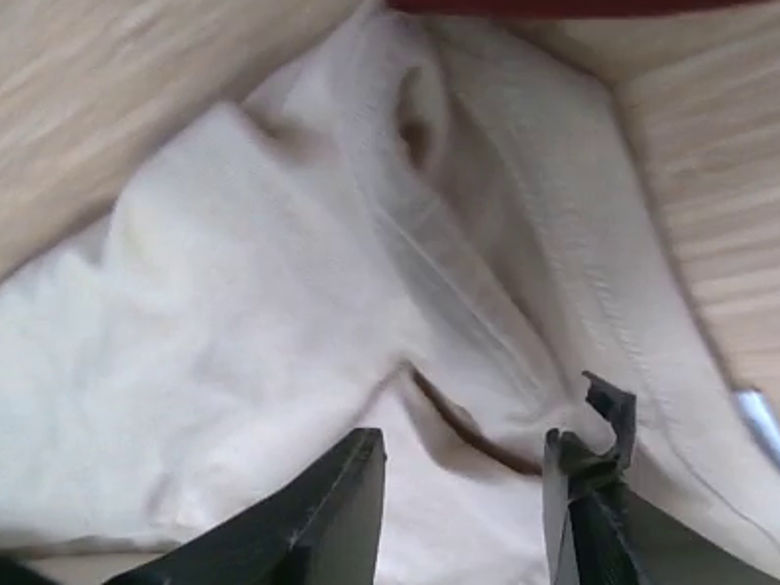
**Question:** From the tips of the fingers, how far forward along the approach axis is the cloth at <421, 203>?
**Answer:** That'd be 0.9 inches.

